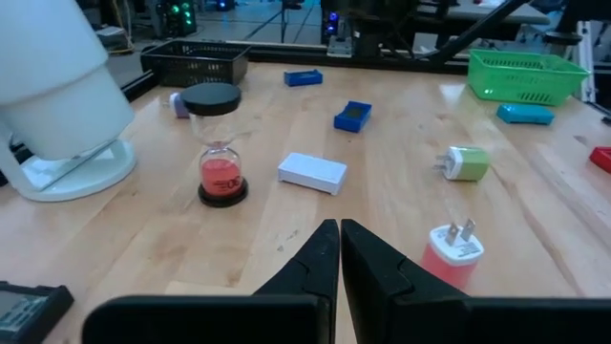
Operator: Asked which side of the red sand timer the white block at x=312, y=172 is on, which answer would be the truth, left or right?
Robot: right
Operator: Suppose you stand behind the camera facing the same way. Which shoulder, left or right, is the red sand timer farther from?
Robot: right
